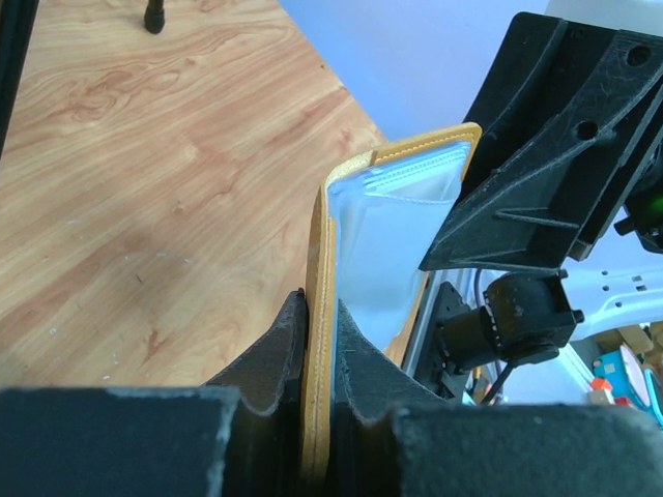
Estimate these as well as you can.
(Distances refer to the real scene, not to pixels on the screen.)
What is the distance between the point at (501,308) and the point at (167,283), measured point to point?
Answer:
Approx. 32.9 centimetres
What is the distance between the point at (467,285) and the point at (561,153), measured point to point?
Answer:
Approx. 50.6 centimetres
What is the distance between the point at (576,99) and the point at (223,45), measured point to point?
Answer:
Approx. 42.4 centimetres
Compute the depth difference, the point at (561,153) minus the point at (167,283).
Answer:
Approx. -14.9 centimetres
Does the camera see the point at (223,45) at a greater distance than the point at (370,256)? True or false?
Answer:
True
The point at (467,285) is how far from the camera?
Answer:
Approx. 65.4 centimetres
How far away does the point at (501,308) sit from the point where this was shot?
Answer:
Approx. 46.3 centimetres
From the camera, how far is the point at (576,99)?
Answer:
Approx. 17.4 centimetres
